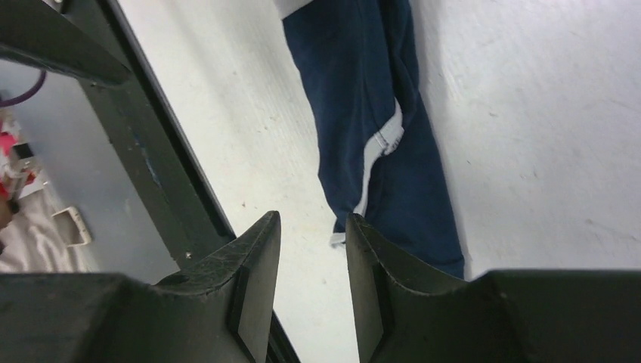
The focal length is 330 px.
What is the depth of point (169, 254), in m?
0.456
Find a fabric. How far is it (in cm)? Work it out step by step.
Location: (350, 35)
Opposite edges: (319, 149), (430, 126)
Size in pixels = √((430 − 319)² + (149 − 126)²) = 113 px
True size ≈ 6.8 cm
Depth = focal length × true size ÷ size in pixels = 330 × 6.8 ÷ 113 = 19.9 cm
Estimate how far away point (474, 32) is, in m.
0.162
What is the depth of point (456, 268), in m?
0.206
